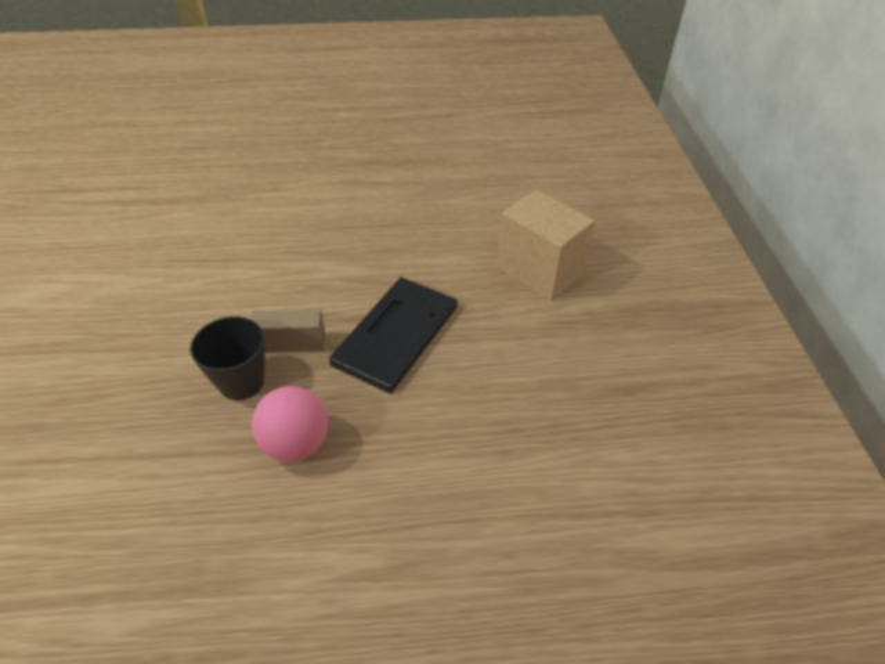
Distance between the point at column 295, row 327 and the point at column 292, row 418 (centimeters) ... 11.1
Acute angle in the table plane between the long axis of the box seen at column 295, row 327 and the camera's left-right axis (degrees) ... 2
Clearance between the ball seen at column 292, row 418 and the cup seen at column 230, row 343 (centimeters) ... 2.8
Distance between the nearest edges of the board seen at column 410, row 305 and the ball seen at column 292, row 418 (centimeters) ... 5.1
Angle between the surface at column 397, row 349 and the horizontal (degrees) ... 0
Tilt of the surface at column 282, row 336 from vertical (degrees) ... 0
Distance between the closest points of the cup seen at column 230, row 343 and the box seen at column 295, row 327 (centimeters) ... 0.8
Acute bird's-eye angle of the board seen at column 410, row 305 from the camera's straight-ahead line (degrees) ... 29
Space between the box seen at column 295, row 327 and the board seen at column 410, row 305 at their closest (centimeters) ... 1.5
